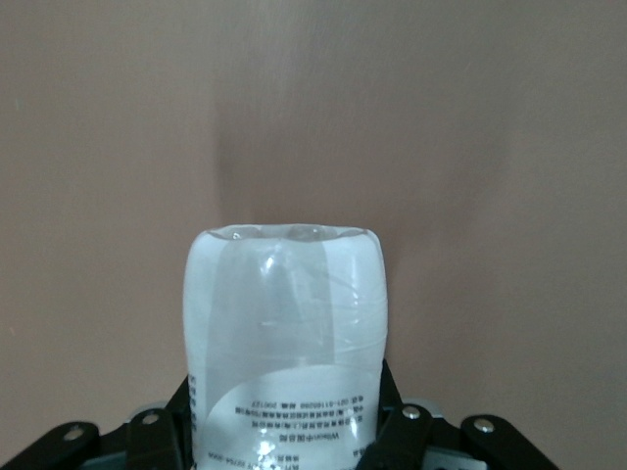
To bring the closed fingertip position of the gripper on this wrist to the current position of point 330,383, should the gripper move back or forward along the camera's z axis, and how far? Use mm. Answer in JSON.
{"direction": "back", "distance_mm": 48}

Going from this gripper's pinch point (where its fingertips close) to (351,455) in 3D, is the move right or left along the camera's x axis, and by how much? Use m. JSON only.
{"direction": "right", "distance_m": 0.022}

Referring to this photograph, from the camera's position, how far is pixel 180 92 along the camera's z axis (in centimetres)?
19.8

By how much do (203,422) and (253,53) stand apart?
0.552 feet

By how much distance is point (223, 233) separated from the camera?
130 mm

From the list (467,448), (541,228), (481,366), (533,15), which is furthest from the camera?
(481,366)

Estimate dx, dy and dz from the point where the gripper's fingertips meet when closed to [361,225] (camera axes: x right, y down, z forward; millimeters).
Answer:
(36, -66, 44)

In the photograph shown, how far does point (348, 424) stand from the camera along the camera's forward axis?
116mm

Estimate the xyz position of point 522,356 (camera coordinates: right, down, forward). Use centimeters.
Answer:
(12.2, 7.1, 22.1)

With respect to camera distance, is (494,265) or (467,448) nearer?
(467,448)

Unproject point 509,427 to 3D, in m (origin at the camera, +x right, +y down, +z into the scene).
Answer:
(0.054, 0.053, 0.104)

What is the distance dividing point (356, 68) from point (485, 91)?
66mm

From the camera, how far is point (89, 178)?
0.210 meters

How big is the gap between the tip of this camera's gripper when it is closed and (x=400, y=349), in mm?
86

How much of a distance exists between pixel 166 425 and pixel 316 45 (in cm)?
17.6

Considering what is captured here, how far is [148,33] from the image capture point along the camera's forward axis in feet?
0.629

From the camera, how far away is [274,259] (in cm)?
11.5

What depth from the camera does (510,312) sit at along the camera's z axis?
0.707 ft

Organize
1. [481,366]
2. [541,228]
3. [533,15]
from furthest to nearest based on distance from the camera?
1. [481,366]
2. [541,228]
3. [533,15]

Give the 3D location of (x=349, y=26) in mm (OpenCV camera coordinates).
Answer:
(17, -104, 186)

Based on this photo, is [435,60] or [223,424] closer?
[223,424]

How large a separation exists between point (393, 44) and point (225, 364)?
0.545ft

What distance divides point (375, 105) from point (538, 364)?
17.7 centimetres

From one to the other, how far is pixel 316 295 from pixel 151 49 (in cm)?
16.1

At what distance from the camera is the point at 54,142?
20.6 centimetres

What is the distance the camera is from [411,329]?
0.221 meters
